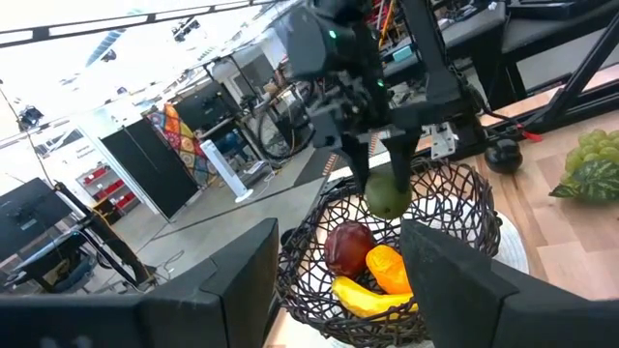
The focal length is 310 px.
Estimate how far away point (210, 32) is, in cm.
492.9
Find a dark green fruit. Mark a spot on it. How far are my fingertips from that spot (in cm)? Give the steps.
Where the fingertips would meet: at (341, 231), depth ~ 11.0 cm
Dark green fruit: at (388, 201), depth ~ 38.8 cm
Ahead = object depth - fingertip depth = 38.8 - 11.0 = 27.8 cm
Right of the fingertips ~ 8.4 cm
Down from the fingertips ~ 1.1 cm
Distance = sqrt(ahead**2 + right**2 + down**2) = sqrt(27.8**2 + 8.4**2 + 1.1**2) = 29.1 cm
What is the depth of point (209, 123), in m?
3.99
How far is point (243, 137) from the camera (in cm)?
448.5
